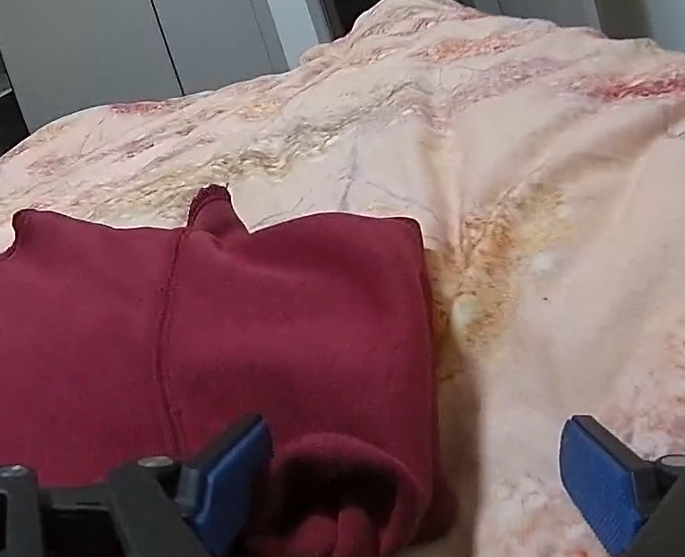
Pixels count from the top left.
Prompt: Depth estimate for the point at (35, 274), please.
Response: 9.6 inches

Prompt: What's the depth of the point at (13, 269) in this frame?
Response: 10.0 inches

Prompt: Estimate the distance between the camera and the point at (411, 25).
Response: 38.6 inches

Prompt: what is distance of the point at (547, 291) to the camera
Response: 8.3 inches

